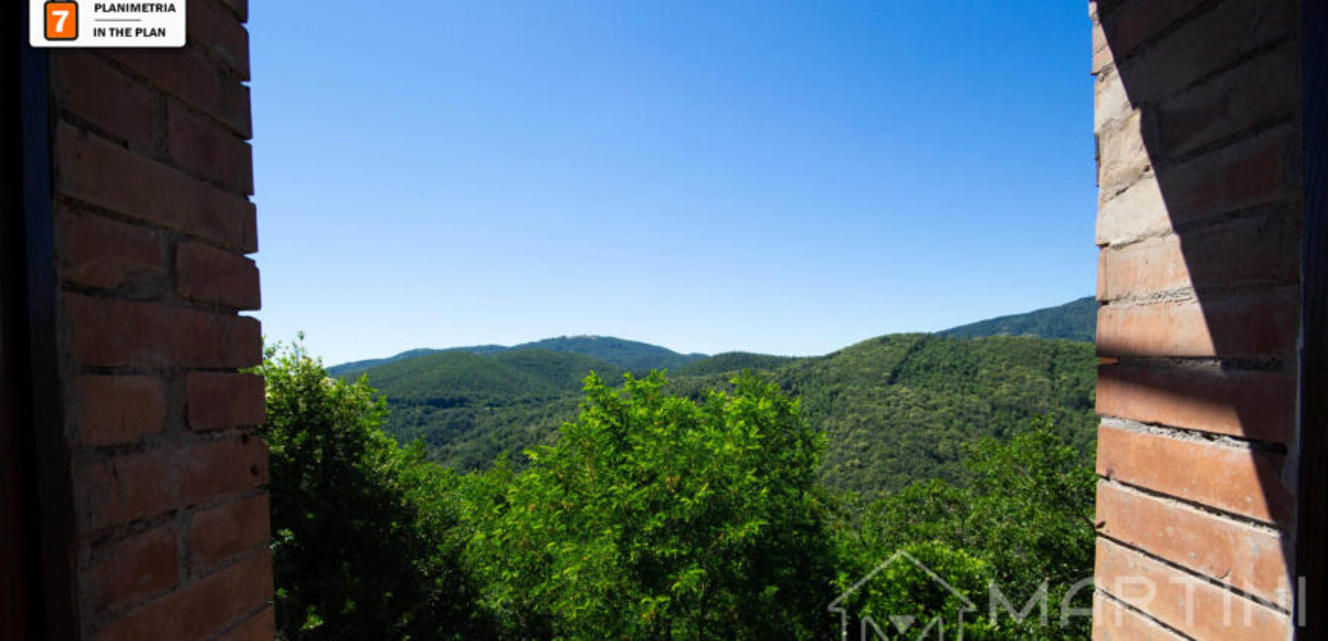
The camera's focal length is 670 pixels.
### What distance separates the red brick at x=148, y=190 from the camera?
0.53 m.

